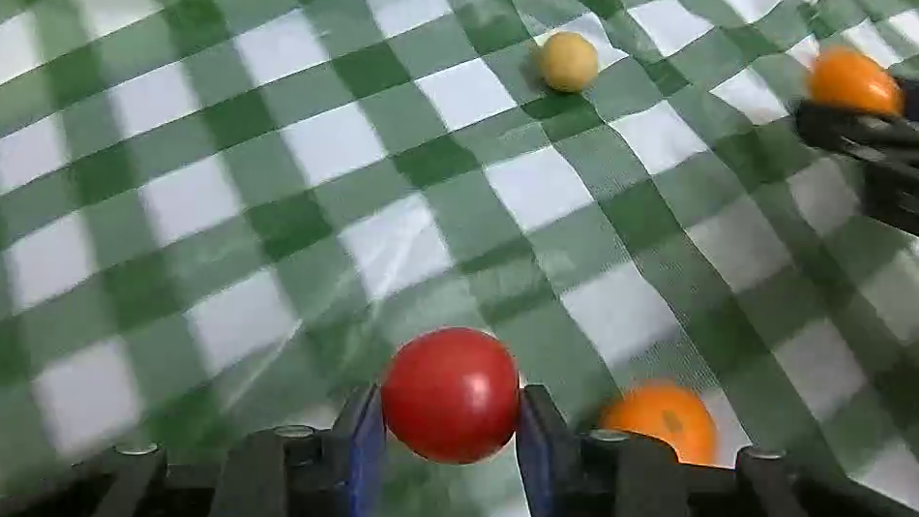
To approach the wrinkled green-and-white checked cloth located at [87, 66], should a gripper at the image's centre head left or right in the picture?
Left
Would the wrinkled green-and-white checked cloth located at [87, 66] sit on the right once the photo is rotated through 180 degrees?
Yes
